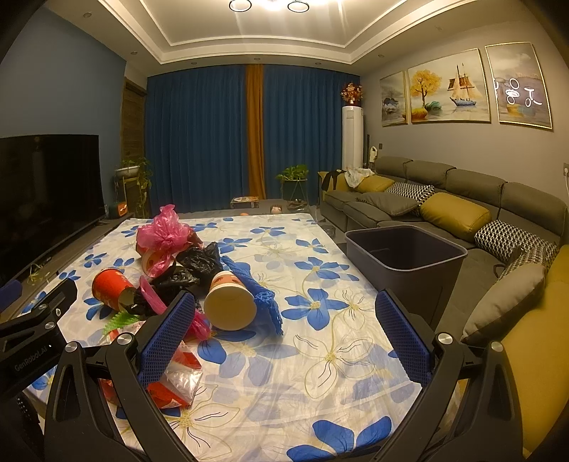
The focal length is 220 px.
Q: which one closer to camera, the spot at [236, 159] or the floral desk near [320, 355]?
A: floral desk near [320, 355]
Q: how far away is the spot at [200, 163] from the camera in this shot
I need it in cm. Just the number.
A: 315.8
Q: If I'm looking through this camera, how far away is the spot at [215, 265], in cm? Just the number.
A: 37.3
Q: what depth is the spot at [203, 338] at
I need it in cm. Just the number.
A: 25.6
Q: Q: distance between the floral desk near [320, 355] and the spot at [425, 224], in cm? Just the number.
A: 173.5
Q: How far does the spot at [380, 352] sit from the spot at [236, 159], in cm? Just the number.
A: 339.3
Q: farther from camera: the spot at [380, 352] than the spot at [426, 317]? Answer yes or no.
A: No.
